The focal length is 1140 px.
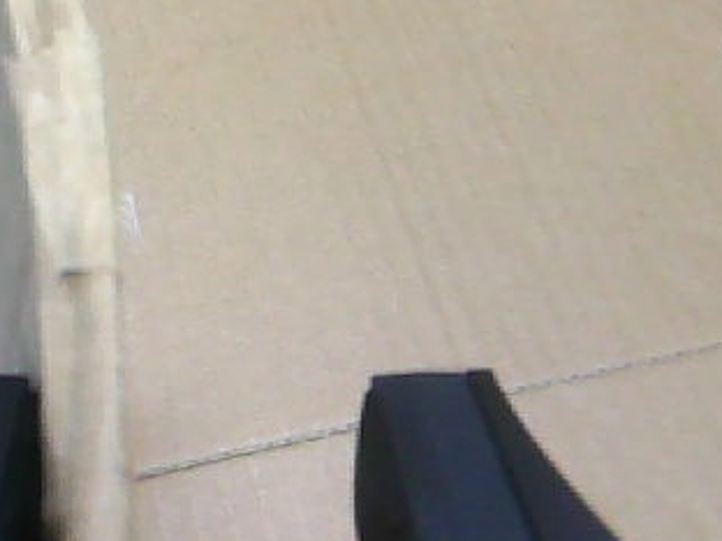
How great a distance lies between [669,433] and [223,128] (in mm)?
144

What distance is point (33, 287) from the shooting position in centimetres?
10.0

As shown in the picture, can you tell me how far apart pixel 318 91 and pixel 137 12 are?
0.059 metres

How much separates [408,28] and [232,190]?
0.081 metres

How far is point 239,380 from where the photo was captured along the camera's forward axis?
0.991 ft

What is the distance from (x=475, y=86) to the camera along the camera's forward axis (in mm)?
352

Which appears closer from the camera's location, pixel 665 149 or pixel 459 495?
pixel 459 495

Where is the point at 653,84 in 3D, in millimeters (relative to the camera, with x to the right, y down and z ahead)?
(91, -59, 371)

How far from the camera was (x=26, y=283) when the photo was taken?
0.105 metres

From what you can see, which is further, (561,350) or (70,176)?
(561,350)

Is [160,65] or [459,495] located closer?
[459,495]

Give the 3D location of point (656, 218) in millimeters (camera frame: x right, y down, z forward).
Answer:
(84, -16, 350)

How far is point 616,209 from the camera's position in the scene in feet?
1.140

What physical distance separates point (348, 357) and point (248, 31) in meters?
0.103

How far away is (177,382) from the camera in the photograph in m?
0.296

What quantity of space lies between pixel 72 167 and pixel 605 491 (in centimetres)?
24.2

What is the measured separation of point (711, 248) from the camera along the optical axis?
1.153 feet

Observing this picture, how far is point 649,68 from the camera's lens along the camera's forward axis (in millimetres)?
374

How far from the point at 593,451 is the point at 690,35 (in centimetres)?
14.9

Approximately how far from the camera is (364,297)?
0.317 m

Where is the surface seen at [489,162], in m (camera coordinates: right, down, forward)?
(0.037, -0.032, 0.343)
